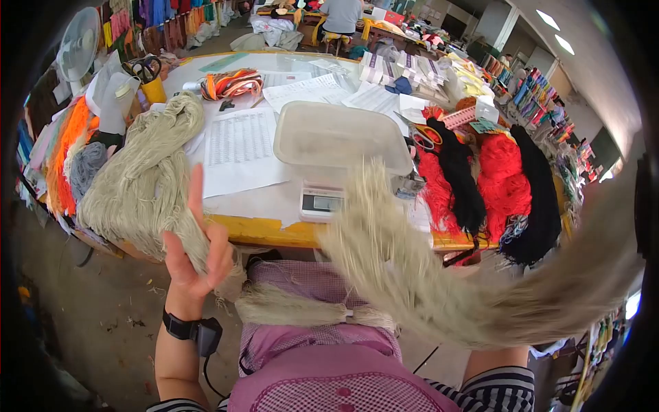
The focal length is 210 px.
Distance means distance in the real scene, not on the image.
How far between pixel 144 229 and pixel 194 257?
0.866ft

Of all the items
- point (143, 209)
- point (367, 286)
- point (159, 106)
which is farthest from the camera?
point (159, 106)

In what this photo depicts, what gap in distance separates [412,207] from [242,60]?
956 mm

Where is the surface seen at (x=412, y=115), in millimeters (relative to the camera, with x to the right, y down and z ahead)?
(306, -336, 688)

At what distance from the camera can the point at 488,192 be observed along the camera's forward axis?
0.486 meters

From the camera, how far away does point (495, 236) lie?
1.579 ft

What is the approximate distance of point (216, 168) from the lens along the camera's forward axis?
0.449 m

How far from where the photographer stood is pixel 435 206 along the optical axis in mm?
499

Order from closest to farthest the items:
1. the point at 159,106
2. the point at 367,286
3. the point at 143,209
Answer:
the point at 367,286
the point at 143,209
the point at 159,106

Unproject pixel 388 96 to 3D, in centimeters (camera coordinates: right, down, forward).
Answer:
(23.7, -44.0, 74.6)

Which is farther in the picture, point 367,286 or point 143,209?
point 143,209

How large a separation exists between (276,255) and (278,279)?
0.430 feet

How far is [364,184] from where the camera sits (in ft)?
1.020

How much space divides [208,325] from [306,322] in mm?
260

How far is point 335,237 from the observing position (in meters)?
0.292

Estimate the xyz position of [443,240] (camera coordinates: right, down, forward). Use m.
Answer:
(0.274, 0.081, 0.455)

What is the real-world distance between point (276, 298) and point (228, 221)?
229 millimetres

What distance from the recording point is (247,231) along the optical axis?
15.17 inches

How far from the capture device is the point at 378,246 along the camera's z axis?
11.11 inches

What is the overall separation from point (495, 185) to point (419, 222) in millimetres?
282

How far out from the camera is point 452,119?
65.9 centimetres

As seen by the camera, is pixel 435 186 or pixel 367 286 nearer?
pixel 367 286
